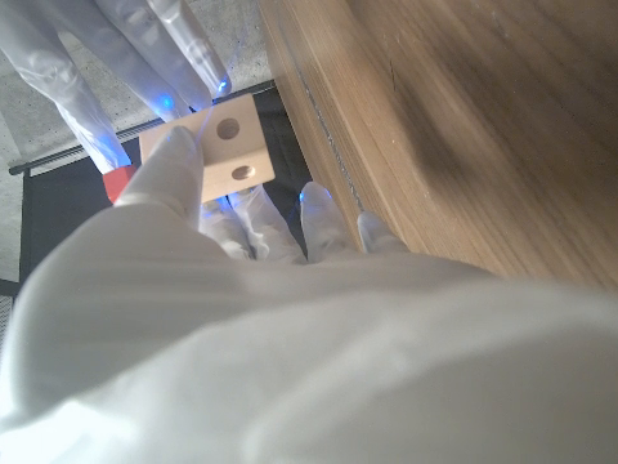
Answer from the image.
Find the depth of the spot at pixel (554, 87). Tell me briefly.
About 12.1 cm.
what depth is the spot at pixel (16, 231) at
Answer in a sentence.
The depth is 104.5 cm.
So how far away from us is the spot at pixel (25, 264) in this picture? Tell me briefly.
About 71.1 cm.
Estimate the real-world distance between the spot at pixel (554, 87) and the spot at pixel (25, 264). Tell me briefly.
106.7 cm or so.
Verify: the spot at pixel (390, 204) has smaller depth from the camera than the spot at pixel (569, 156). Yes or no?
no
whats closer to the camera the spot at pixel (465, 187) or the spot at pixel (523, 114)
Answer in a sentence.
Pretty sure it's the spot at pixel (523, 114).
How far apart, point to point, are the spot at pixel (523, 114) and the spot at pixel (569, 156)? Tell me briefly.
approx 2.5 cm
